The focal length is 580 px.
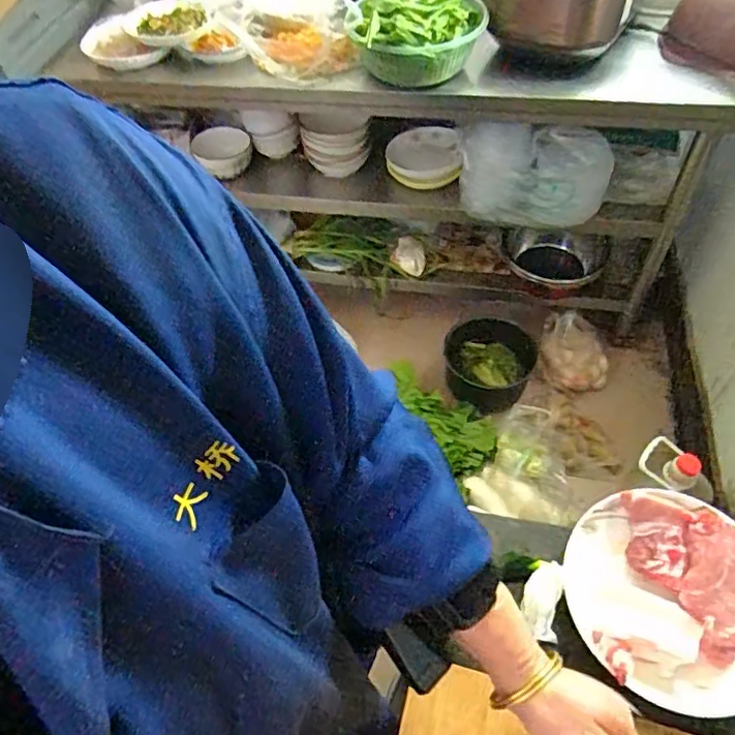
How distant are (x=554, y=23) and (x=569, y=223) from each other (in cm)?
44.2

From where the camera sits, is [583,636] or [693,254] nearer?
[583,636]

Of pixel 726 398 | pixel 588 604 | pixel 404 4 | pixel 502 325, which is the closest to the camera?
pixel 588 604

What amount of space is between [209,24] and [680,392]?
146.5 cm

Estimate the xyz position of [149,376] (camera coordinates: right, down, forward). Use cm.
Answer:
(-8.7, 0.4, 23.3)

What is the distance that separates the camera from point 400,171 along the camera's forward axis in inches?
58.64

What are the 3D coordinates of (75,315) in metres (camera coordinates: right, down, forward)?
(-0.104, -0.019, 0.208)

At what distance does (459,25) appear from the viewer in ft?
3.414

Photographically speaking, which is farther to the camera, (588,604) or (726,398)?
(726,398)

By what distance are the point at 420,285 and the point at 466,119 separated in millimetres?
582

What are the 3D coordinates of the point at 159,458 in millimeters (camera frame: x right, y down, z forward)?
(-87, 38, 244)

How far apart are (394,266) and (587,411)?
0.695 m

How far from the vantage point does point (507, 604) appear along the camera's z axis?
422 millimetres

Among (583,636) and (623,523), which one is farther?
(623,523)

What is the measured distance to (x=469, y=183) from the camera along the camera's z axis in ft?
4.707

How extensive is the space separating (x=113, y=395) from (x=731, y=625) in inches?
21.89

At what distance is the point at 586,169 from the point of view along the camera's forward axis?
3.916ft

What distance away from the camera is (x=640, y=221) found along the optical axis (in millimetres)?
1420

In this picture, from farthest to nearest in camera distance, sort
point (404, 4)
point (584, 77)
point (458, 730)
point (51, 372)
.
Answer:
point (584, 77), point (404, 4), point (458, 730), point (51, 372)

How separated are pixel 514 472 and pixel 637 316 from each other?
0.635 m

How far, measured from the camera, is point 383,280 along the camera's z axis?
1.743 metres

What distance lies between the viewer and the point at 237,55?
1240 mm

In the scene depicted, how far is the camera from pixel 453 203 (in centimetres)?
150.9
